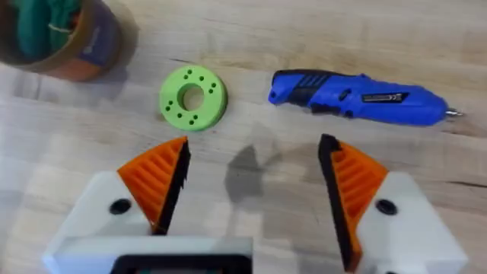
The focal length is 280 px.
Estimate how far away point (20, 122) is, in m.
0.41
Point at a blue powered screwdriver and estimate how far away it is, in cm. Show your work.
Pixel: (358, 100)
Edges: (271, 85), (449, 108)
Apparent size = sqrt((449 - 271)^2 + (108 - 85)^2) = 179 px
Actual size ≈ 19.7 cm
Distance = focal length * actual size / apparent size = 280 * 19.7 / 179 = 30.8 cm
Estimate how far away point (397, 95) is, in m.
0.30
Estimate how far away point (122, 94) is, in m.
0.40
